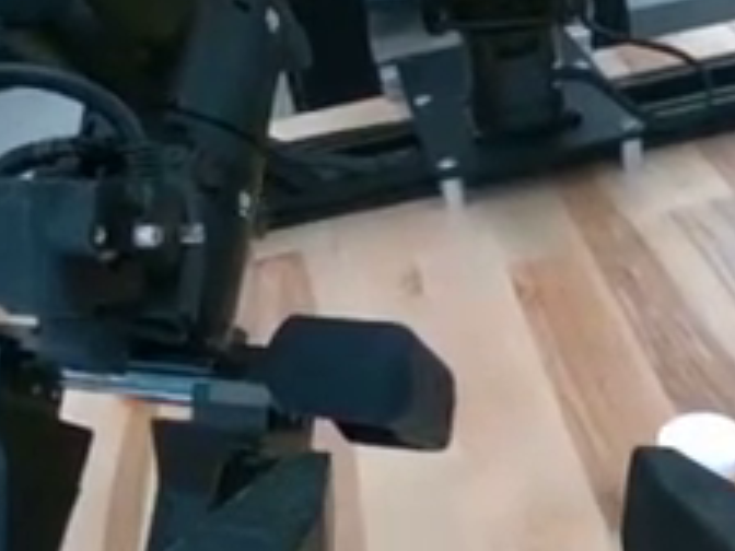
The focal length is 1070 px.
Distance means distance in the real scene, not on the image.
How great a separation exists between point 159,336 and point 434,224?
1.111 feet

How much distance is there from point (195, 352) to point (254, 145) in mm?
67

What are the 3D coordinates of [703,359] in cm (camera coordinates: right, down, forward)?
(14.5, 3.6, 45.5)

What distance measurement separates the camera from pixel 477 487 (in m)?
0.412

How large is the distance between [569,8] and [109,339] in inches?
15.37

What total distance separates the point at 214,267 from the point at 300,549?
22.4 centimetres

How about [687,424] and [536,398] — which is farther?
[536,398]

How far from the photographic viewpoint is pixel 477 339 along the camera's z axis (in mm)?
502

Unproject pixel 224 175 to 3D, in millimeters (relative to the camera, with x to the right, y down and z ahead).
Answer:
(-41, -29, 308)

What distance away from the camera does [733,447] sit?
1.024ft

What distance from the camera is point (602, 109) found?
2.111ft

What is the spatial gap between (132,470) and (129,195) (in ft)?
0.779

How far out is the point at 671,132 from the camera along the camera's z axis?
64.3cm

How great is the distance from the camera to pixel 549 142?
2.045 feet

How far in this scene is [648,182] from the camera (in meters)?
0.607

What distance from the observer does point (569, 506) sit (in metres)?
0.391

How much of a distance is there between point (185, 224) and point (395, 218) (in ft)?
1.159

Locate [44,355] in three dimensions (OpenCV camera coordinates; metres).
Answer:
(-0.094, 0.024, 0.309)

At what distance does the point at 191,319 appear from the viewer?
29.1 cm
